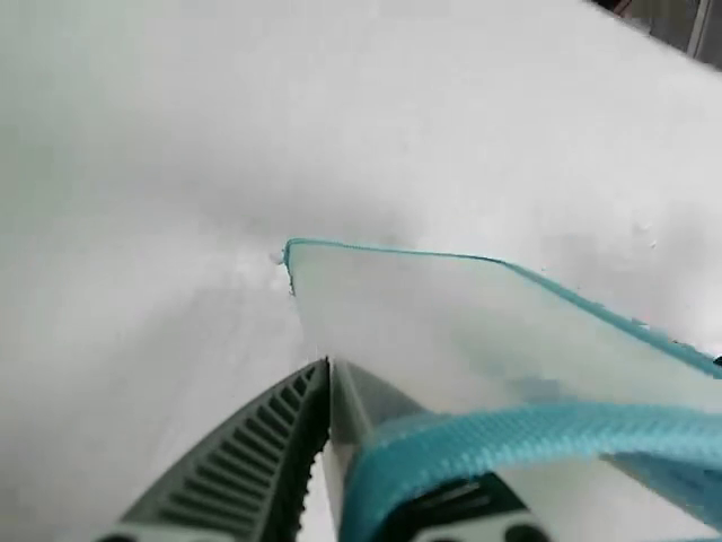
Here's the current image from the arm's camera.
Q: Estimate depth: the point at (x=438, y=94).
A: around 0.374 metres
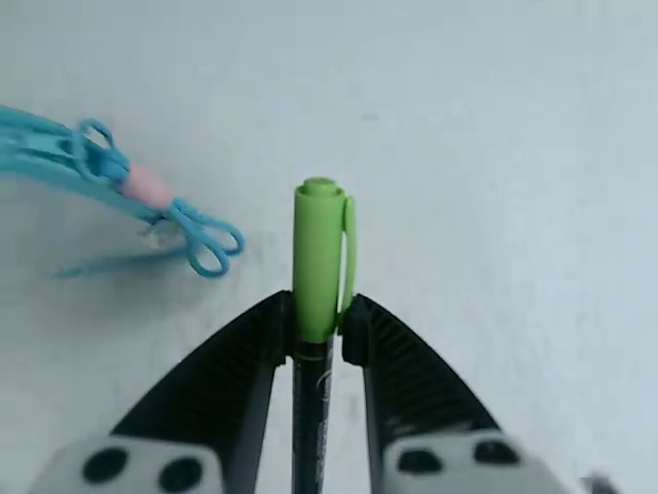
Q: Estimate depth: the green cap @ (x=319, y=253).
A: around 0.126 metres
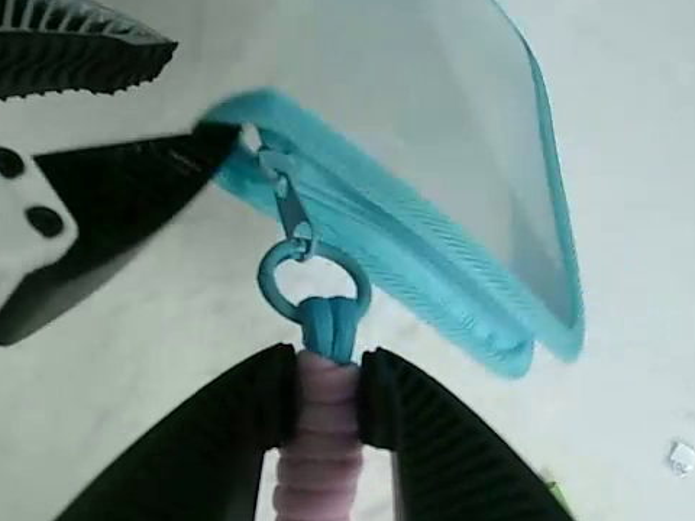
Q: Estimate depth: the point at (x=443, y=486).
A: around 0.094 metres
